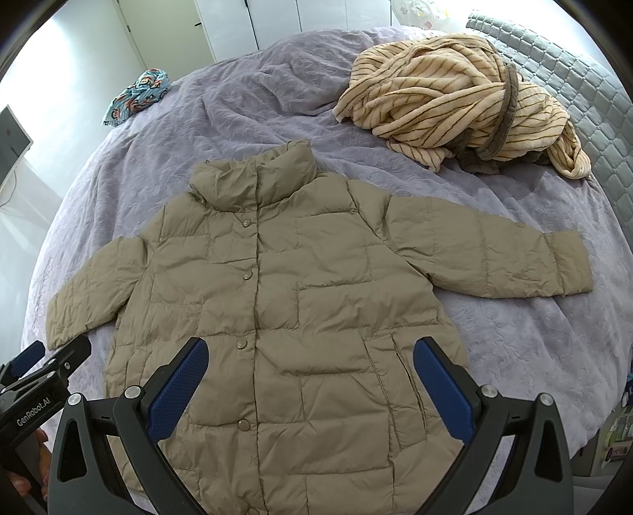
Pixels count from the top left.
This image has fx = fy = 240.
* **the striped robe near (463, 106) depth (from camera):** 29.9 centimetres
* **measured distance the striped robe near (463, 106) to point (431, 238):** 26.3 centimetres
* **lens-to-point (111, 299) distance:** 32.8 centimetres
